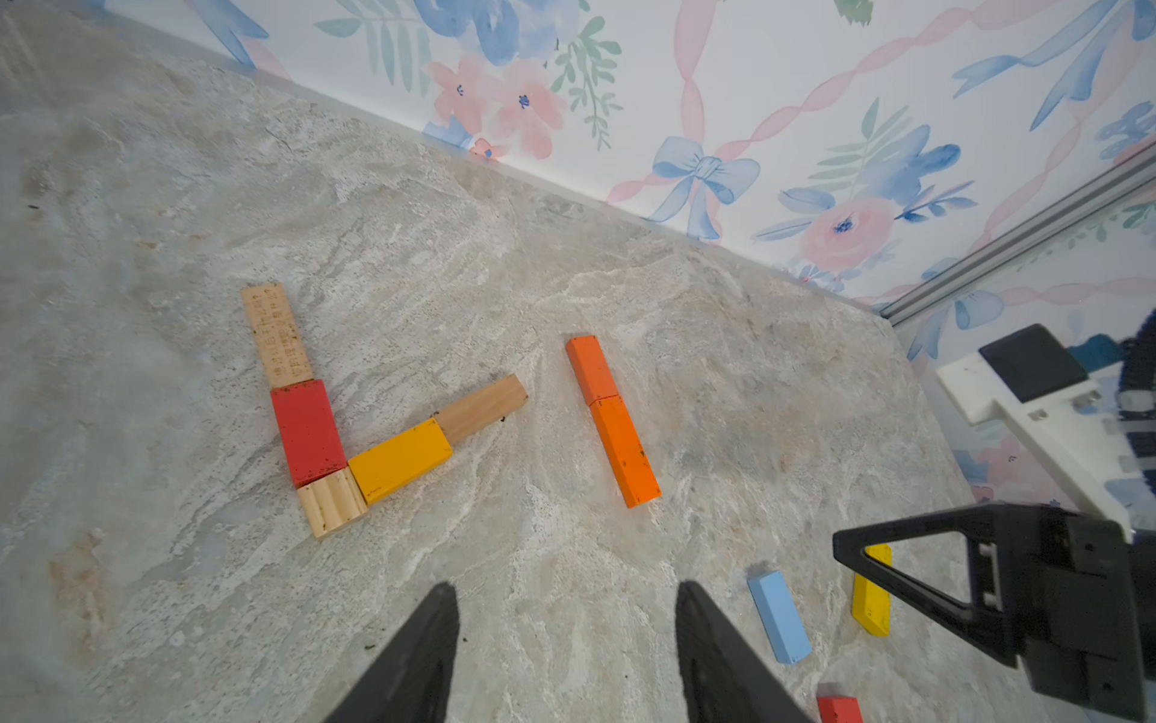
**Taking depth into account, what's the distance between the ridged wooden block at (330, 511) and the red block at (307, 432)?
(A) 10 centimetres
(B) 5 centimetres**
(B) 5 centimetres

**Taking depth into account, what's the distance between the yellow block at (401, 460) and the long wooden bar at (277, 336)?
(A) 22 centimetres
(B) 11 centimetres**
(B) 11 centimetres

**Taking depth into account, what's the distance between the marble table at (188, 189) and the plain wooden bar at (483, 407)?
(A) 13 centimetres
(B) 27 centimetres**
(B) 27 centimetres

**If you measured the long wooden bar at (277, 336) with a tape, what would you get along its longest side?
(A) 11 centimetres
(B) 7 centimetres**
(B) 7 centimetres

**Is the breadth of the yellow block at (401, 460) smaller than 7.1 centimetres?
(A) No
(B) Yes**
(B) Yes

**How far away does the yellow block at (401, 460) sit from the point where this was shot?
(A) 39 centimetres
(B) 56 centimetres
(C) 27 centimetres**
(C) 27 centimetres

